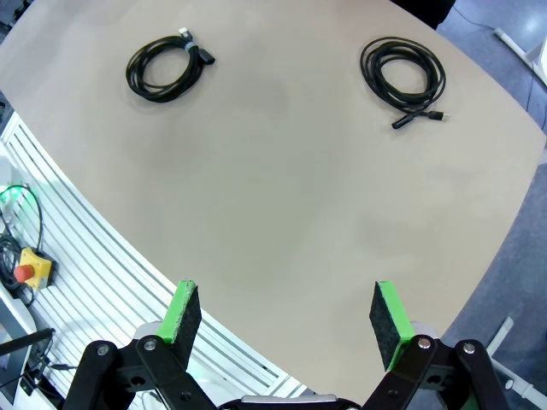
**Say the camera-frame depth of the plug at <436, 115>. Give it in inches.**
Roughly 16.2 inches.

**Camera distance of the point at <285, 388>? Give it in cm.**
It's roughly 55.3 centimeters from the lens.

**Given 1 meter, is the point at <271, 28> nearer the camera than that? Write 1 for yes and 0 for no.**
1

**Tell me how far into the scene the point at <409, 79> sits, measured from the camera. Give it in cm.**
Its depth is about 42.6 centimeters.

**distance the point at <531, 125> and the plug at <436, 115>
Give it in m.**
My estimate is 0.217 meters.

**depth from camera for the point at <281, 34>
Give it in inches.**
It's about 17.5 inches away.

